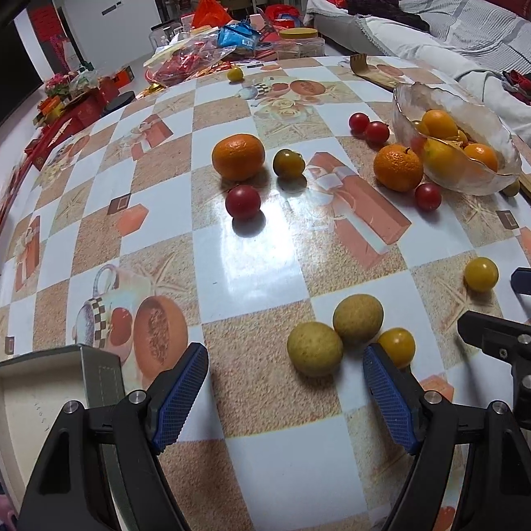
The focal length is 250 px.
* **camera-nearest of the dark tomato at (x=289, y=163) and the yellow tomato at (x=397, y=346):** the yellow tomato
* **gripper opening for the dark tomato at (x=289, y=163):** 2.2 cm
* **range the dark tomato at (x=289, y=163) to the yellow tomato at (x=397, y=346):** 13.4 cm
